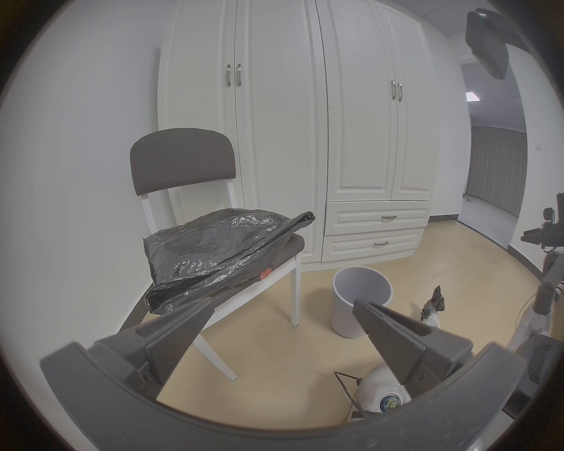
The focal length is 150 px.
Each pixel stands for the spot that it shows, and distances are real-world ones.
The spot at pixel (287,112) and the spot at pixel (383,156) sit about 20.5 inches from each other.
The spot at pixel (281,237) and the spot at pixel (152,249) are 12.7 inches apart.
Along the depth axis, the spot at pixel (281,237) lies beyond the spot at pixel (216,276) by 3.9 inches.
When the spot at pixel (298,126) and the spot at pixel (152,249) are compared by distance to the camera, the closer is the spot at pixel (152,249).
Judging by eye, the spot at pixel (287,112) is 21.9 inches from the camera.
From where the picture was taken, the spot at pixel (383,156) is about 25.4 inches away.
